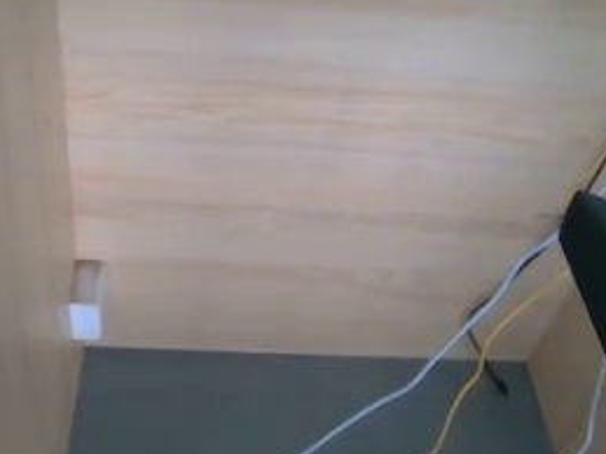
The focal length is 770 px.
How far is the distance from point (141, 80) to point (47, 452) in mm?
457

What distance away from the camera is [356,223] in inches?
43.81

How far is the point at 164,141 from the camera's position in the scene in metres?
0.976

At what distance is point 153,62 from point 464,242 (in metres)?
0.526

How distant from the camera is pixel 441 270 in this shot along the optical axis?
120.1 cm

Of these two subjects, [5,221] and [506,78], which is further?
[506,78]

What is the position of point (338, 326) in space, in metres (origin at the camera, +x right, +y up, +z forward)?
(0.052, -0.161, 1.270)

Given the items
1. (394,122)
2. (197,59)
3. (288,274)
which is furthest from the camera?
(288,274)

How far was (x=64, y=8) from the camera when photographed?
2.727 ft

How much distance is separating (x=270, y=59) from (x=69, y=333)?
45.1 cm

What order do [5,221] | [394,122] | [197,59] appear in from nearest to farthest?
1. [5,221]
2. [197,59]
3. [394,122]

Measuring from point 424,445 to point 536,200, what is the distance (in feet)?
1.349

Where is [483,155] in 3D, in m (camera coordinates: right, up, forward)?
(0.227, 0.090, 1.049)

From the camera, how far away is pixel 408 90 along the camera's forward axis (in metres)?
0.966

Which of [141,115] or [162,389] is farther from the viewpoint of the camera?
[162,389]

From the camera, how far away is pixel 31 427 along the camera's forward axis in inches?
31.05

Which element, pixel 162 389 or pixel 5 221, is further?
pixel 162 389

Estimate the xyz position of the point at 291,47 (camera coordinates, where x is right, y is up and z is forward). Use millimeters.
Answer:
(-16, 201, 905)

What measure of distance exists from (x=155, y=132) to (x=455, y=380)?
2.180ft

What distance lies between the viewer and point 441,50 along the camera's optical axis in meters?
0.933

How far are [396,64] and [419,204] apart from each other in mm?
232

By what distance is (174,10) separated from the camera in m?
0.852

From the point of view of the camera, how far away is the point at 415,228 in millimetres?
1133
